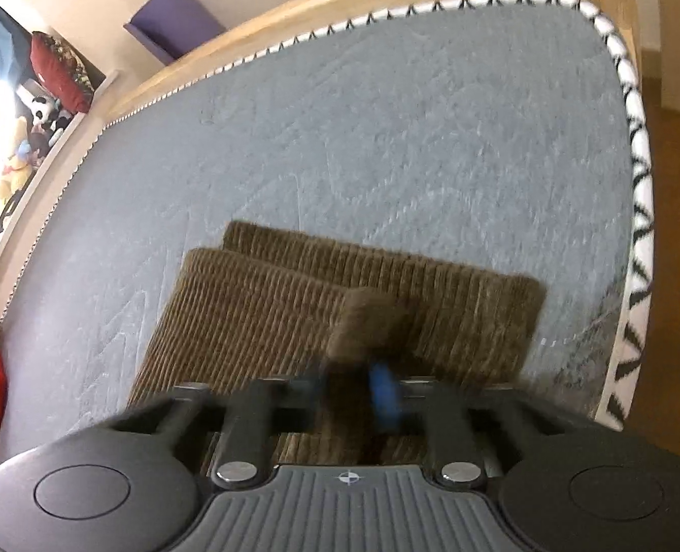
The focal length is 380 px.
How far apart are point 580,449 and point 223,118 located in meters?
0.49

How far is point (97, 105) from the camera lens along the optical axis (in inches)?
40.52

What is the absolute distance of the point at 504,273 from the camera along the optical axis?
0.17m

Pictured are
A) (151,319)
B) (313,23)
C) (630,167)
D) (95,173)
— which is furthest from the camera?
(95,173)

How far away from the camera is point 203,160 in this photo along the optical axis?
1.346 ft

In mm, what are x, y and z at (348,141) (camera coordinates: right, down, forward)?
(6, -102, 274)

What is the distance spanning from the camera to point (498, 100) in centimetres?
21.4

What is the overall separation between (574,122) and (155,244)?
40.4cm

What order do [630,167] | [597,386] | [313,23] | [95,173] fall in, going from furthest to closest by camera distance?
1. [95,173]
2. [313,23]
3. [630,167]
4. [597,386]

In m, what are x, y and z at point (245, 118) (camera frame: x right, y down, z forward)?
(-0.110, -0.181, 0.399)

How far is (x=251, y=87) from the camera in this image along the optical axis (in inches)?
17.38

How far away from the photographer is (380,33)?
0.33 metres

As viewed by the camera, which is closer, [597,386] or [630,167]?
[597,386]

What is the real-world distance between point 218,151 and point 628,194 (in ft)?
1.28

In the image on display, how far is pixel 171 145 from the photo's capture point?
0.52 meters

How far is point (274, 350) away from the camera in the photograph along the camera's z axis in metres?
0.17

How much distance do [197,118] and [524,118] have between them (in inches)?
18.57

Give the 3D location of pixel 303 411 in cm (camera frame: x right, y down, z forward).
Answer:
(-0.9, 3.4, 9.0)

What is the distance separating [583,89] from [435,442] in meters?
0.23

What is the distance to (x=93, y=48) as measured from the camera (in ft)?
3.04

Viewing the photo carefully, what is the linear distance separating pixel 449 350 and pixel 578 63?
0.22 meters

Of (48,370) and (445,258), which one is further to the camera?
(48,370)

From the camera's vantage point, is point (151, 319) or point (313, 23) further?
point (313, 23)
